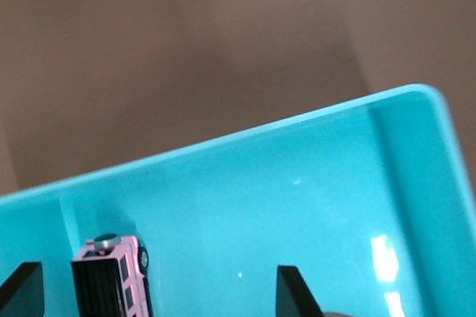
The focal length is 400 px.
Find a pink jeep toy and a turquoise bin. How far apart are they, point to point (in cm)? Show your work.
Pink jeep toy: pixel (110, 266), depth ≈ 31.8 cm
Turquoise bin: pixel (352, 193), depth ≈ 32.6 cm
Difference across the image ≈ 20.6 cm
Depth difference = 32.6 − 31.8 = 0.8 cm
Total distance = √(difference across the image² + depth difference²) = √(20.6² + 0.8²) = 20.6 cm
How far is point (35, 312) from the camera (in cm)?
14.3
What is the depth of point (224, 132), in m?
0.347
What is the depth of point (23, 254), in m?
0.319
